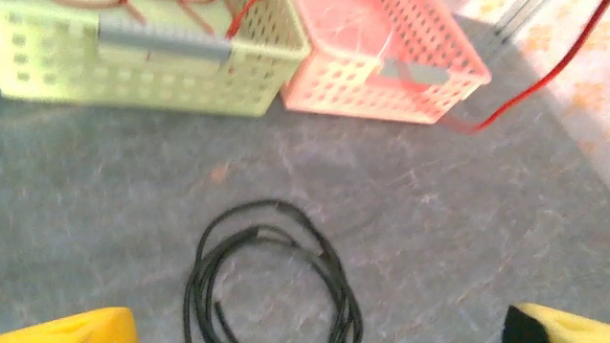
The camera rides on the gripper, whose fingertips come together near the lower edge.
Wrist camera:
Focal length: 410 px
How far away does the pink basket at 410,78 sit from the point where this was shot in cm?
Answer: 36.4 centimetres or so.
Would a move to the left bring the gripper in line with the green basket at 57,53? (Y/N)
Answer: Y
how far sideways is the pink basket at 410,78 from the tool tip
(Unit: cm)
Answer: Something like 8.3 centimetres right.
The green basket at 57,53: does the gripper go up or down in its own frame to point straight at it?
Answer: It's up in the gripper's frame.
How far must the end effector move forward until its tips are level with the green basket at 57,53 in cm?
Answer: Roughly 18.7 centimetres.
